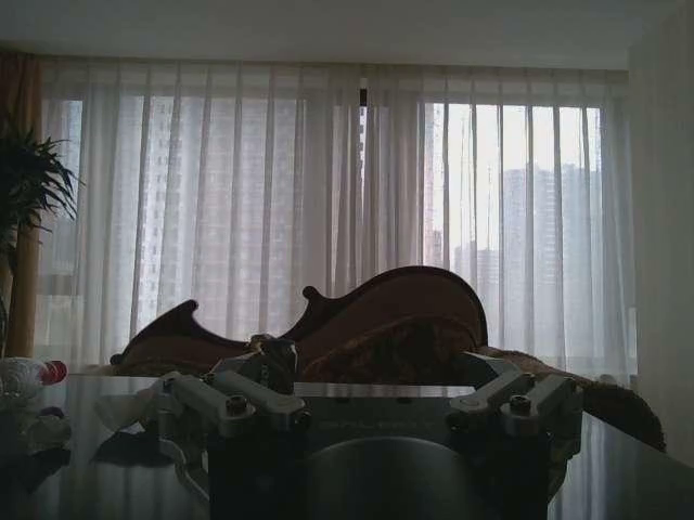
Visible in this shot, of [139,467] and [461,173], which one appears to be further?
[461,173]

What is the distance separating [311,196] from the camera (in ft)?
8.17

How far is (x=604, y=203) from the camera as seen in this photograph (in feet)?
8.25

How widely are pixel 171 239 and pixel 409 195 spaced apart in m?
1.42

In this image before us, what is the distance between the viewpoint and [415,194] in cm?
251.9

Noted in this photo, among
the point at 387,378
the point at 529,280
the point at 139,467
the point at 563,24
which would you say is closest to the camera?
the point at 139,467

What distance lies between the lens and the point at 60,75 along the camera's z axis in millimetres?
2508

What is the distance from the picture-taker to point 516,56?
2.24 m

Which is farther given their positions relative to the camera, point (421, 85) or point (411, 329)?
point (421, 85)

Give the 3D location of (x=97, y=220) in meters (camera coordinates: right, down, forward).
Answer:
(-1.449, -0.252, 2.475)

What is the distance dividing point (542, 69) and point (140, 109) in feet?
8.03

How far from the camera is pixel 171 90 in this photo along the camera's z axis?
8.285ft

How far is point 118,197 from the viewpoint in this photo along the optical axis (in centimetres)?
248.1

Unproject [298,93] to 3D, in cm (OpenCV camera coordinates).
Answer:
(-26.7, -101.9, 253.5)

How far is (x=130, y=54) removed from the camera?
7.658 feet

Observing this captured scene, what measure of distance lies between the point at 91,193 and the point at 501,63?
96.89 inches

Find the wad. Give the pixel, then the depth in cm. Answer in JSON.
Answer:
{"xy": [125, 410], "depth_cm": 42.7}

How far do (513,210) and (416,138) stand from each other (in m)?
0.72
